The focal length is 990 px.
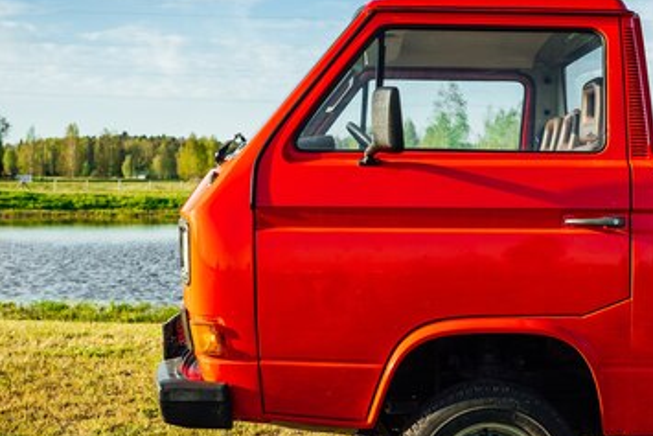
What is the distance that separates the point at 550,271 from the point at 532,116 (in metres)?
1.08

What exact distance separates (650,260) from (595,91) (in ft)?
2.86

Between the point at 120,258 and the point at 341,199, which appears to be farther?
the point at 120,258

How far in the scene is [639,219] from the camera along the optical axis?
4173 millimetres

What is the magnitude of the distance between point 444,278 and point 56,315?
1305cm

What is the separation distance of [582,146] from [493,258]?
2.50ft

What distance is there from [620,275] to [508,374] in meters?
0.72

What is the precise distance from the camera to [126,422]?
6892 mm

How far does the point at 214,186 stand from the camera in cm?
435

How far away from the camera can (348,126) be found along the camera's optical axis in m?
4.58

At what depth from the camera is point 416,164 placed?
4.27 m

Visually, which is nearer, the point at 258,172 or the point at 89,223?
the point at 258,172

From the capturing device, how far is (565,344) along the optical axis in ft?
14.2

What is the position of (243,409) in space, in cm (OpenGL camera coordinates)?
(-36, -85, -439)

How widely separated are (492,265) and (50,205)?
57.2 metres

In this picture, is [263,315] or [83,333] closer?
[263,315]

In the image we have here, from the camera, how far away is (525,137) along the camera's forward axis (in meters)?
4.75

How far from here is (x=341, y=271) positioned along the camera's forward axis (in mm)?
4248

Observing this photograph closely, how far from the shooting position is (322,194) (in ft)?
14.0

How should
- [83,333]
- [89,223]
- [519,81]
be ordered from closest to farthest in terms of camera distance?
[519,81]
[83,333]
[89,223]

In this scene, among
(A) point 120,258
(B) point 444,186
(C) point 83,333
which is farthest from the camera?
(A) point 120,258

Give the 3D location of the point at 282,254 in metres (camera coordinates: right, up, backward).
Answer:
(-0.19, -0.16, -4.28)

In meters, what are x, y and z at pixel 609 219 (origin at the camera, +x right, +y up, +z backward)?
(1.21, -0.01, -4.15)
